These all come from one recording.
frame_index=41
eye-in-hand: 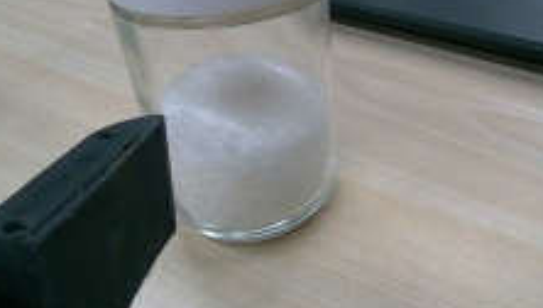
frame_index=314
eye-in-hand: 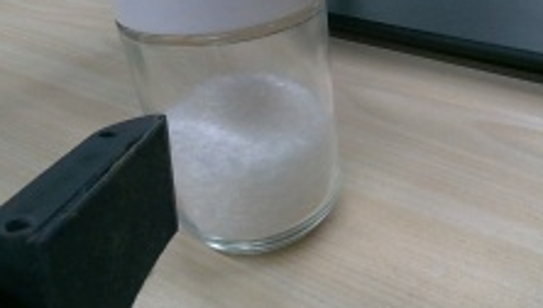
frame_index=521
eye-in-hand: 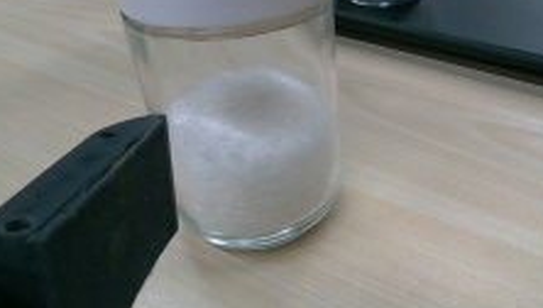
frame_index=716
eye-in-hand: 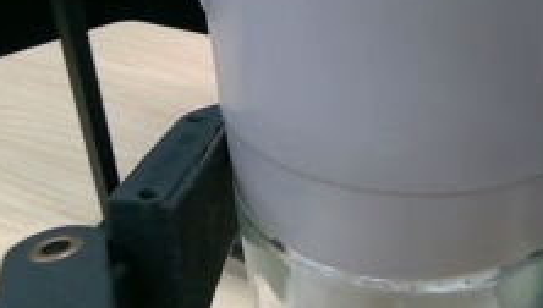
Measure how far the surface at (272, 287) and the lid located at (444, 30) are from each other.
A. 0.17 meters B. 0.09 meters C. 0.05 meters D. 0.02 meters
C

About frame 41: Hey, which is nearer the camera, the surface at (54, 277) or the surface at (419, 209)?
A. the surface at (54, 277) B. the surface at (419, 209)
A

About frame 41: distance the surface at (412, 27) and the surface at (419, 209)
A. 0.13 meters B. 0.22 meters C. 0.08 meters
A

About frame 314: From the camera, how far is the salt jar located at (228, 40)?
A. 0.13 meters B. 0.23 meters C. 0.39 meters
A

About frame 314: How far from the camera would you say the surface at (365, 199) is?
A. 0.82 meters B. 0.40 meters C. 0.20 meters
C

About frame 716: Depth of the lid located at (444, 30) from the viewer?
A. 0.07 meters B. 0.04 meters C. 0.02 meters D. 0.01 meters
B

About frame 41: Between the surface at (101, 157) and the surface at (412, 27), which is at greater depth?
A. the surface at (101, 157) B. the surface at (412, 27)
B

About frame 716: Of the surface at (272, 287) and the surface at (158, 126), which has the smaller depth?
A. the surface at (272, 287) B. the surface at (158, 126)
A

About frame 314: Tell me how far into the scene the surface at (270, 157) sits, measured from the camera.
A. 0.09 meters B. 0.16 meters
B

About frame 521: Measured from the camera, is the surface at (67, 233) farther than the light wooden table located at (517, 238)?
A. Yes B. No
B

